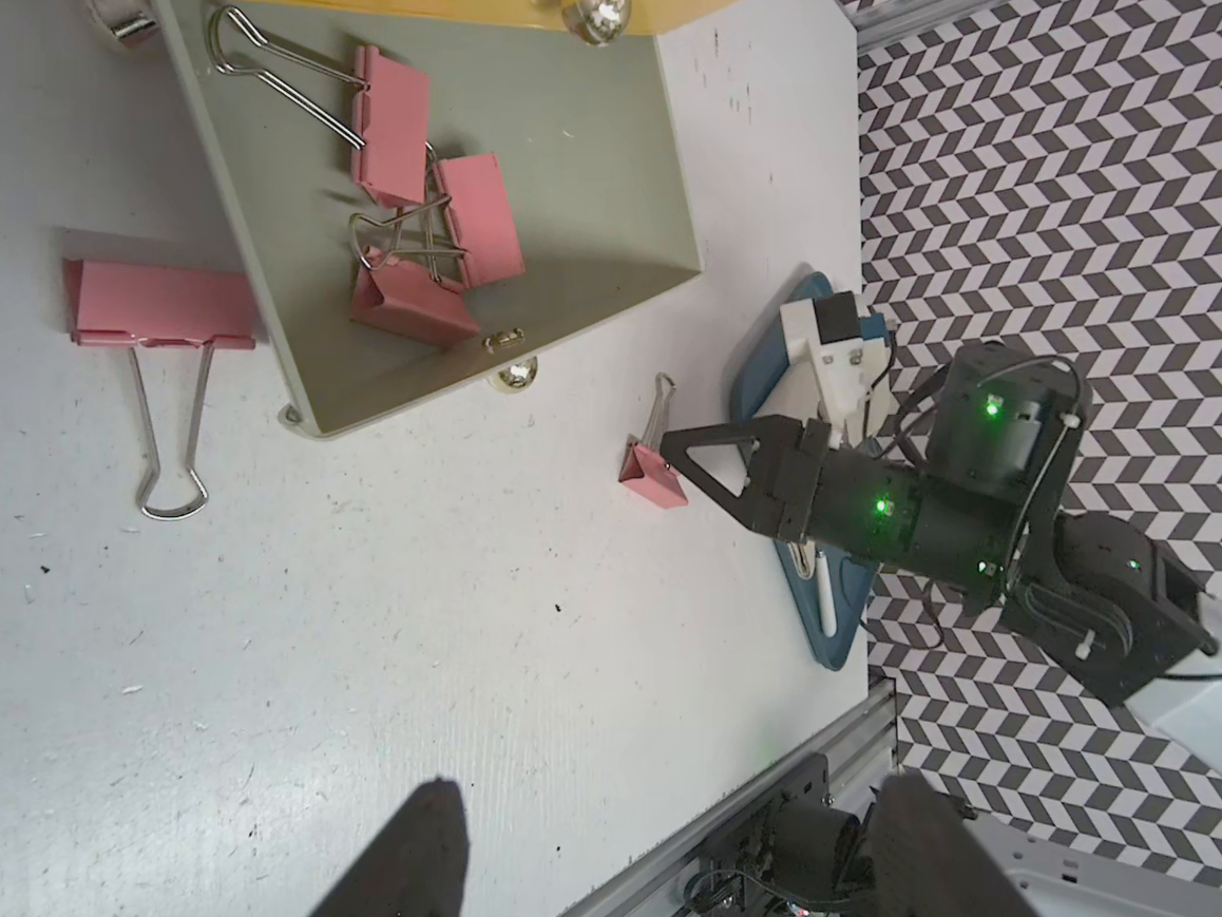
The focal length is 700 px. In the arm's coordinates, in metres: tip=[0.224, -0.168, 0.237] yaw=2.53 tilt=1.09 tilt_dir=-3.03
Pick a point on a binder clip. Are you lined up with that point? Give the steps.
Binder clip: at (137, 305)
Spot straight below the gripper: (635, 793)
Gap right in the image ≈ 0.006 m (measured parallel to the ground, though from here the point appears left of the landing spot)
Gap up in the image ≈ 0.097 m
Image right, in the arm's axes = (cos(yaw), sin(yaw)) = (cos(2.53), sin(2.53)) = (-0.819, 0.574)
Image up, in the arm's axes = (-sin(yaw), cos(yaw)) = (-0.574, -0.819)
Move = gap right × image right + gap up × image up = 0.006 × (-0.819, 0.574) + 0.097 × (-0.574, -0.819) = (-0.061, -0.076) m
New position = tip + move = (0.224, -0.168) + (-0.061, -0.076) = (0.163, -0.244) m
Distance to move = √((-0.061)² + (-0.076)²) = 0.097 m
Lined up (within 0.02 m)? 0.097 ≥ 0.02, so no
